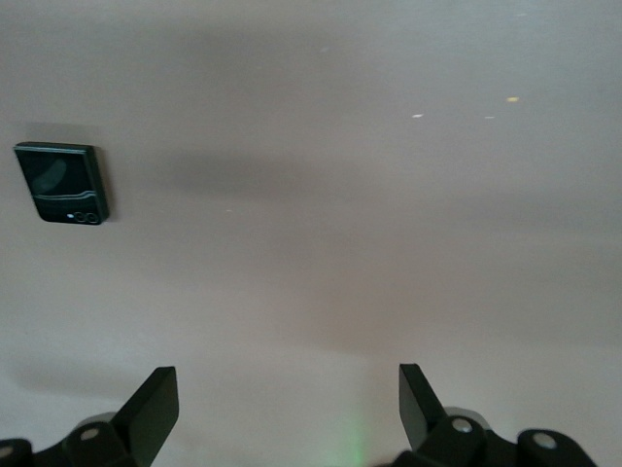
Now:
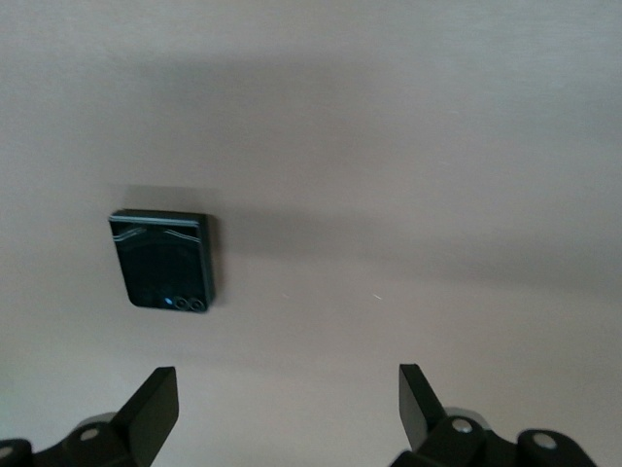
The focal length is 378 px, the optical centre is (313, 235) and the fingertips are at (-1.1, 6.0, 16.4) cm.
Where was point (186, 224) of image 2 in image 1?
[75, 152]
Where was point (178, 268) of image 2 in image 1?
[74, 188]
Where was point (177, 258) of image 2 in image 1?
[73, 180]
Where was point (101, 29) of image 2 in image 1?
out of view
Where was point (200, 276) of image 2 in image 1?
[92, 195]
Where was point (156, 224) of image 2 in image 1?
[53, 152]
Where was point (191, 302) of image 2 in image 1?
[88, 216]
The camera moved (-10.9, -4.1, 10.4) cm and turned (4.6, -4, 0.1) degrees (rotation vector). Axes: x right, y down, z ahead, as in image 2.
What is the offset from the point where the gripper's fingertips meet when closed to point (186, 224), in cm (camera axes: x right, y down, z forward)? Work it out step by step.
Match in image 1: (75, 152)
Lens distortion: small
Corrected for the turn = (75, 152) rotated by (-4.6, 4, -0.1) degrees = (113, 186)
Parallax in x = 113 - 186 = -73 px
Pixels from centre = 113 - 313 = -200 px
Depth = (focal length · move right - pixels from centre · move ahead) / parallax = (378 · (-10.9) - (-200) · 10.4) / (-73) = (-4120.2 - (-2080)) / (-73) = -2040.2 / (-73) = 27.9 cm
Right of the camera = (x - centre x) · depth / focal length = (186 - 313) · 27.9 / 378 = -9.4 cm
Down from the camera = (y - centre y) · depth / focal length = (224 - 235) · 27.9 / 378 = -0.8 cm
From the fingertips = (right, down, depth) - fingertips = (-9.4, -0.8, 27.9) - (-1.1, 6.0, 16.4) = (-8.3, -6.8, 11.5) cm
If I closed now, would that point be between the fingertips? no
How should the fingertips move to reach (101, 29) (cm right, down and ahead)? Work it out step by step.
Match in image 1: out of view, so can't triangulate
Estimated depth ≈ 23.5 cm
Right of the camera ≈ -13.4 cm
Down from the camera ≈ -13.0 cm
From the fingertips = (right, down, depth) - fingertips = (-13.4, -13.0, 23.5) - (-1.1, 6.0, 16.4) = (-12.3, -19.0, 7.1) cm
If I closed now, would that point be between the fingertips? no
